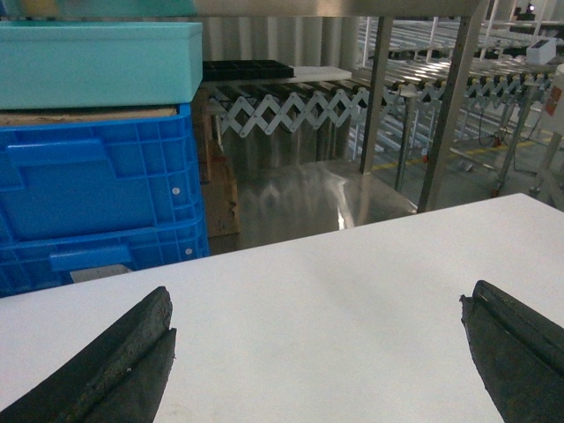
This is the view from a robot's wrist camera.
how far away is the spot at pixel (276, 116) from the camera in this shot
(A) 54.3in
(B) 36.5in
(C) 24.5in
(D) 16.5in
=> (A)
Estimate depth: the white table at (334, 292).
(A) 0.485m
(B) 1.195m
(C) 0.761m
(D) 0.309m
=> (A)
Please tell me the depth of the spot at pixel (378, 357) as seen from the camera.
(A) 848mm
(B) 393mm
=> (B)
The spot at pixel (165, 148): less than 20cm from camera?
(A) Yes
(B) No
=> (B)
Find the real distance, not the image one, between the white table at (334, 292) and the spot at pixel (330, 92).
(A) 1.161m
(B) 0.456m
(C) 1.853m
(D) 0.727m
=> (A)
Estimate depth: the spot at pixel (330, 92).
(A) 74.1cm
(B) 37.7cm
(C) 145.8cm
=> (C)
